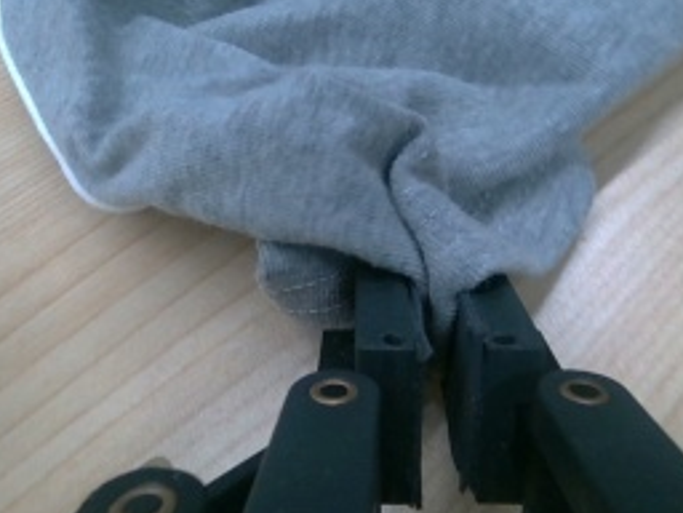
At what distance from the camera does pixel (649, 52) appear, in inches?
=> 4.4 in.
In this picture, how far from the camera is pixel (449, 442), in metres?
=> 0.088 m.
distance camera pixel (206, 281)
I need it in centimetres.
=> 12.9 cm.
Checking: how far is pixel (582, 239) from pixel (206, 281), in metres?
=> 0.079 m.
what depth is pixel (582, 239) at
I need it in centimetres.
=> 10.9 cm.
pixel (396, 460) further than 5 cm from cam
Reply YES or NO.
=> YES.
